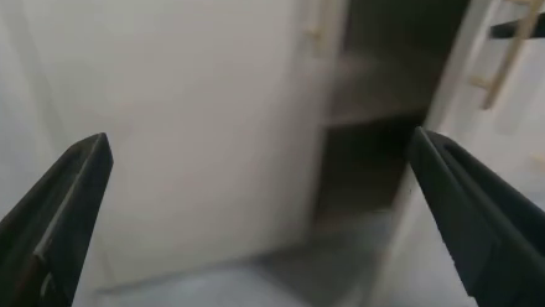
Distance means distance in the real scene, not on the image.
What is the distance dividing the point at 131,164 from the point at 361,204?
49.7 centimetres

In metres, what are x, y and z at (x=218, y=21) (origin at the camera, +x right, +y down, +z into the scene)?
(-0.066, -0.159, 0.484)

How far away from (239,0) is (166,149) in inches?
9.13

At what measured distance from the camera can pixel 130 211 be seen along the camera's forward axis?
622mm

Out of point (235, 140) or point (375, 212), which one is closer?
point (235, 140)

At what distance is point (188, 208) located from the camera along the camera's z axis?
0.67m

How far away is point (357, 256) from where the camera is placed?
95.6cm

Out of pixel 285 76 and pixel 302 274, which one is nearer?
pixel 285 76

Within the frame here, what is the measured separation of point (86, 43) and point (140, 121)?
0.13 metres

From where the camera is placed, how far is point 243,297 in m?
0.86

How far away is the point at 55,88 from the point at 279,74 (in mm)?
292

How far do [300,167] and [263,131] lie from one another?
11.9cm

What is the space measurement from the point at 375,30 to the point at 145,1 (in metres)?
0.32

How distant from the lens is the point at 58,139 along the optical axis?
501 mm

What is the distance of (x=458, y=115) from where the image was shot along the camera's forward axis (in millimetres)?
757

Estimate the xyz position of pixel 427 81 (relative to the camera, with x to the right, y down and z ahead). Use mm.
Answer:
(253, -119, 690)

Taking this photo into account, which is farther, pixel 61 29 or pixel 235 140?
pixel 235 140

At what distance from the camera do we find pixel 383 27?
585 mm

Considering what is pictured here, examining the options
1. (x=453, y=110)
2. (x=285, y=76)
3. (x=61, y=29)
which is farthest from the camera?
(x=453, y=110)

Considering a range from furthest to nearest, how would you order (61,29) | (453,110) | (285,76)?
(453,110) > (285,76) > (61,29)

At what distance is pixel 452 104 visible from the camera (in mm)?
733

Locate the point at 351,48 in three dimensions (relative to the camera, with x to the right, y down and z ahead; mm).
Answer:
(109, -148, 587)

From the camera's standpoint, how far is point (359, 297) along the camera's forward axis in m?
0.89
